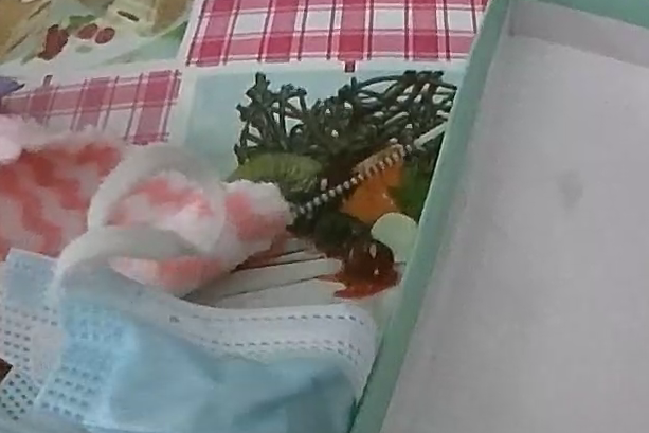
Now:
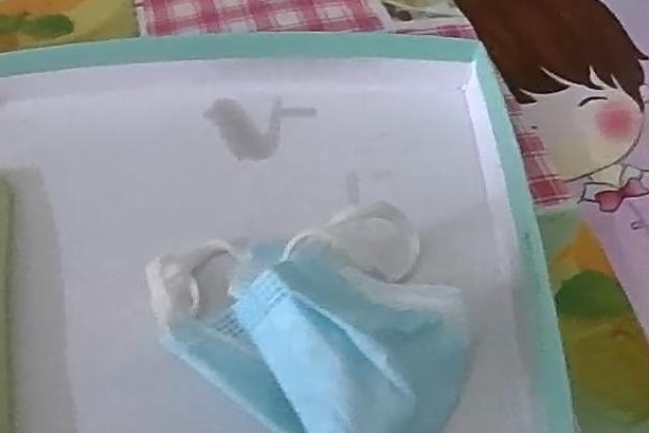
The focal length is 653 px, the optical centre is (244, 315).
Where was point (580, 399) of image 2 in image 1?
out of view
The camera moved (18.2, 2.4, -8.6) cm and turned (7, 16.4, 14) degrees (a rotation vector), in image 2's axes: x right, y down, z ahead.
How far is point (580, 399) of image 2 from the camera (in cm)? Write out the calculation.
Same point in image 1: out of view, so can't triangulate
Depth by eye ≈ 21.4 cm
